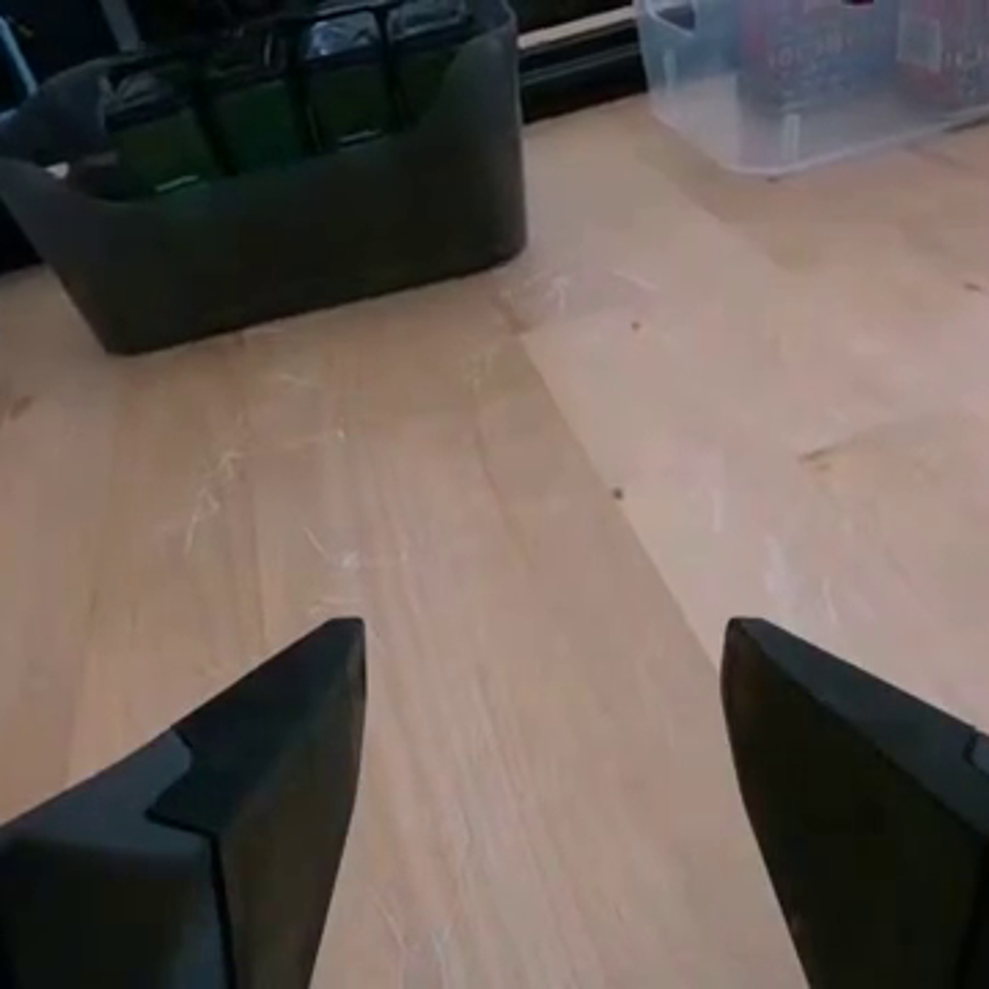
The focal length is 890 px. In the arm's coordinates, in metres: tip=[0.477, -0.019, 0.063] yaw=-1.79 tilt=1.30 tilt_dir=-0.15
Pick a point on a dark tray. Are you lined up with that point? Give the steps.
Dark tray: at (295, 232)
Where the gripper would land if lowered straight down: (620, 915)
Offset right in the picture ≈ -0.078 m
Offset up in the picture ≈ 0.239 m
Picture right, in the arm's axes = (cos(yaw), sin(yaw)) = (cos(-1.79), sin(-1.79)) = (-0.217, -0.976)
Picture up, in the arm's axes = (-sin(yaw), cos(yaw)) = (0.976, -0.217)
Move = offset right * picture right + offset up * picture up = -0.078 * (-0.217, -0.976) + 0.239 * (0.976, -0.217) = (0.250, 0.024) m
Goal = tip + move = (0.477, -0.019) + (0.250, 0.024) = (0.727, 0.005) m
Distance to move = sqrt(0.250^2 + 0.024^2) = 0.251 m
Lined up (within 0.02 m)? 0.251 >= 0.02, so no
